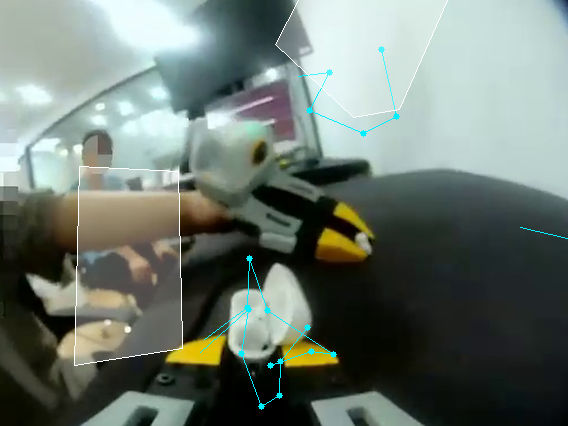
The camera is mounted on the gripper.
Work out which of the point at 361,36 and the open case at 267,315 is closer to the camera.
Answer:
the open case at 267,315
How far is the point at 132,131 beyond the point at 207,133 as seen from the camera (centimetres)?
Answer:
239 cm
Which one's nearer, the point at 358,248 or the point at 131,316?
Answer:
the point at 358,248
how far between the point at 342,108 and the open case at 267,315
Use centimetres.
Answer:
167 cm
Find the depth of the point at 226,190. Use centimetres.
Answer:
21 cm
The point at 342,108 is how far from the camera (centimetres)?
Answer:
152 cm
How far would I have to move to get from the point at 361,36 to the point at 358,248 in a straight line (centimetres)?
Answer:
115 cm
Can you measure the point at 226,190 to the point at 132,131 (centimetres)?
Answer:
323 cm
